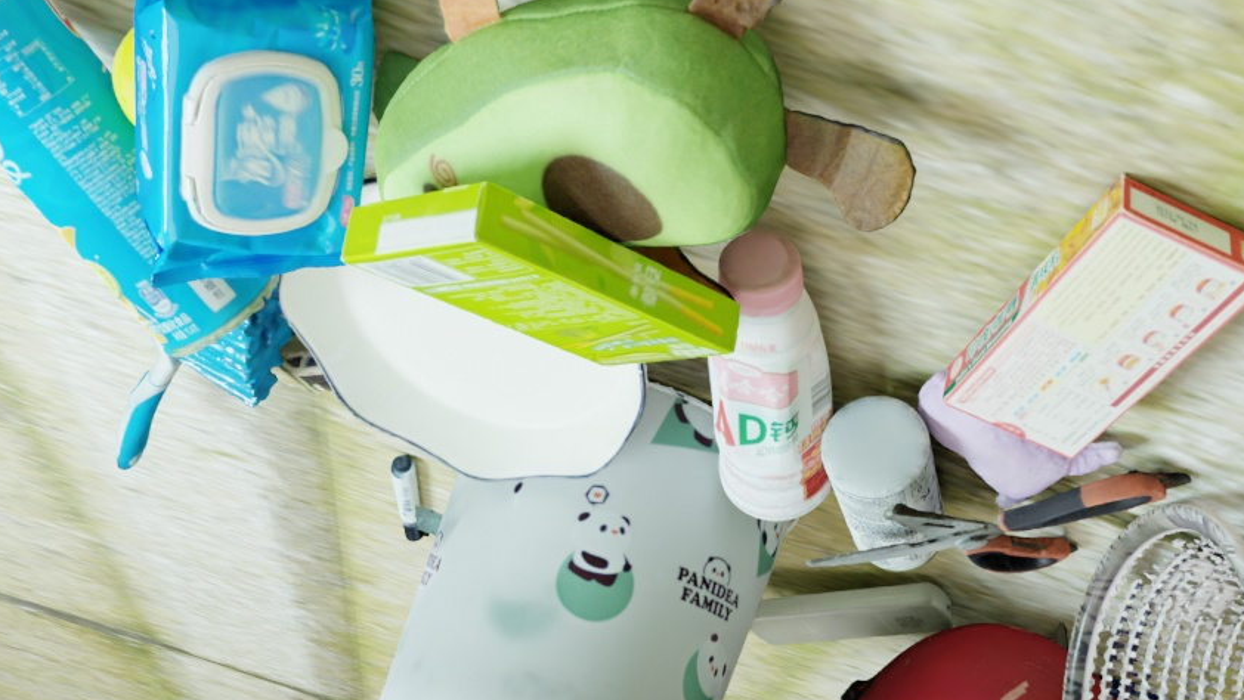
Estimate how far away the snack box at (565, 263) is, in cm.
58.3
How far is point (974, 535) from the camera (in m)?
0.76
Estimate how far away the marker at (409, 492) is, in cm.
103.7
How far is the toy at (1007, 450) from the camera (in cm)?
73.0
